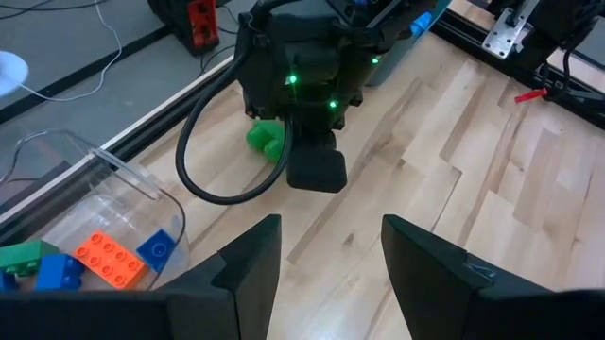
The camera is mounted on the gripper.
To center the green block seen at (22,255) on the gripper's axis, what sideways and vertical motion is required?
Left: 285 millimetres; down: 120 millimetres.
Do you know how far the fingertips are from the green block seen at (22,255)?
344 millimetres.
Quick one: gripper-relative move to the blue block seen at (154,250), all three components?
Left: 166 millimetres; down: 127 millimetres; forward: 170 millimetres.
